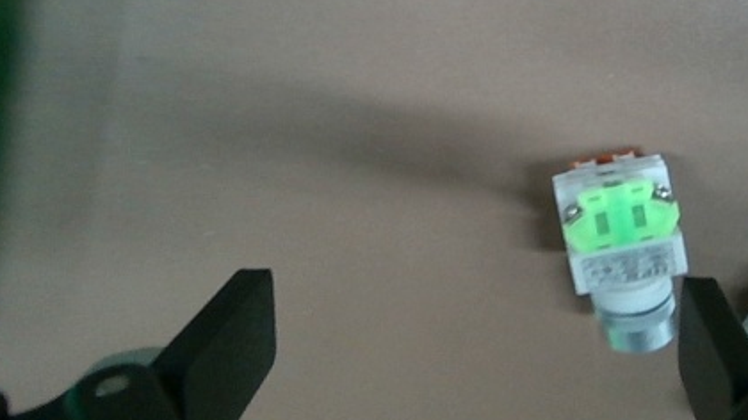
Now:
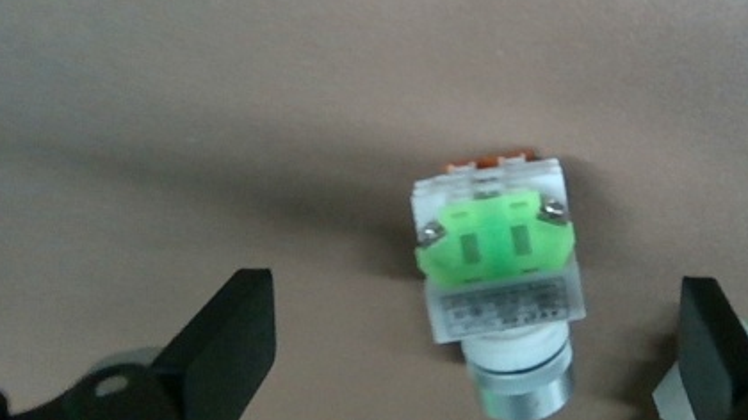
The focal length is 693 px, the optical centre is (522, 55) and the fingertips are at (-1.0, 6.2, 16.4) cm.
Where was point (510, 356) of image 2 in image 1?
[631, 303]
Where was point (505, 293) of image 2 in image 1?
[628, 255]
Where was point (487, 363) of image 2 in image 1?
[613, 308]
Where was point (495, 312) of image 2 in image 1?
[622, 269]
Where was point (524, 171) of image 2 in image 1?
[636, 165]
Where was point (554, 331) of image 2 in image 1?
[664, 283]
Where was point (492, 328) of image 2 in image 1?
[618, 282]
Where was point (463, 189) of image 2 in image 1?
[593, 180]
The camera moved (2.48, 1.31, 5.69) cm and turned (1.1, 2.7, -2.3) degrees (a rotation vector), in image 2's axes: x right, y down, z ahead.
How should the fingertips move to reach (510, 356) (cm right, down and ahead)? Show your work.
Same point in image 1: (631, 303)
Lens distortion: small
Without the rotation = (631, 303) rotated by (-1.1, -2.7, 2.3) degrees = (588, 320)
Shift in x = 588 − 510 = 78 px
Pixels from centre = 588 − 522 = 66 px
Depth = (focal length × move right − pixels from centre × move ahead) ÷ shift = (693 × 2.48 − 66 × 5.69) ÷ 78 = (1718.64 − 375.54) ÷ 78 = 1343.1 ÷ 78 = 17.2 cm
Right of the camera = (x − centre x) × depth ÷ focal length = (510 − 522) × 17.2 ÷ 693 = -0.3 cm
Down from the camera = (y − centre y) × depth ÷ focal length = (356 − 55) × 17.2 ÷ 693 = 7.5 cm
From the fingertips = (right, down, depth) − fingertips = (-0.3, 7.5, 17.2) − (-1.0, 6.2, 16.4) = (0.7, 1.3, 0.8) cm
Between the fingers? maybe
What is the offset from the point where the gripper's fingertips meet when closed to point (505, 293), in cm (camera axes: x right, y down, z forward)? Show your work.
Same point in image 1: (628, 255)
Lens distortion: small
Without the rotation = (628, 255) rotated by (-1.1, -2.7, 2.3) degrees = (587, 272)
Shift in x = 587 − 505 = 82 px
Pixels from centre = 587 − 522 = 65 px
Depth = (focal length × move right − pixels from centre × move ahead) ÷ shift = (693 × 2.48 − 65 × 5.69) ÷ 82 = (1718.64 − 369.85) ÷ 82 = 1348.79 ÷ 82 = 16.4 cm
Right of the camera = (x − centre x) × depth ÷ focal length = (505 − 522) × 16.4 ÷ 693 = -0.4 cm
Down from the camera = (y − centre y) × depth ÷ focal length = (293 − 55) × 16.4 ÷ 693 = 5.6 cm
From the fingertips = (right, down, depth) − fingertips = (-0.4, 5.6, 16.4) − (-1.0, 6.2, 16.4) = (0.6, -0.6, 0.0) cm
Between the fingers? yes
